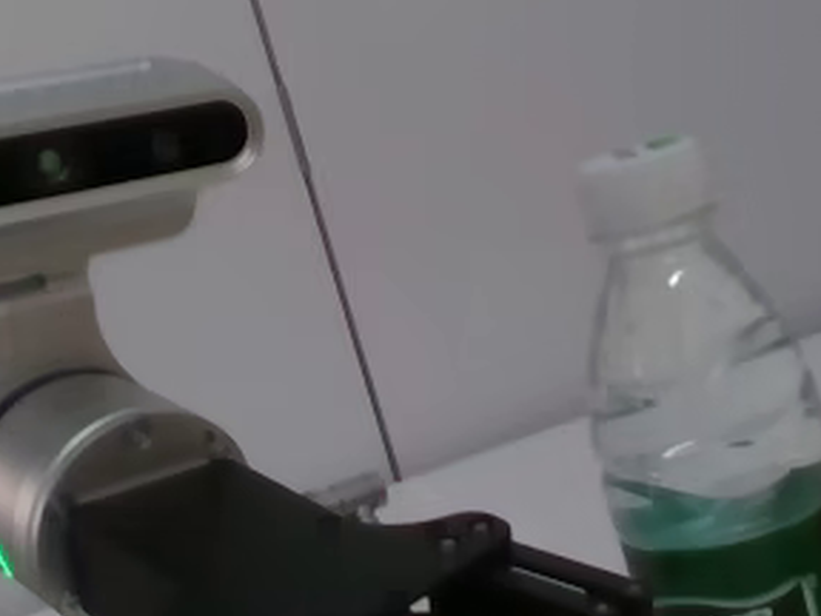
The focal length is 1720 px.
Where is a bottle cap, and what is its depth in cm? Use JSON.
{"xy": [645, 186], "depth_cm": 41.5}
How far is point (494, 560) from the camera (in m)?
0.377
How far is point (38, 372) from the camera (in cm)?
44.2
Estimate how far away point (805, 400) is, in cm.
42.8
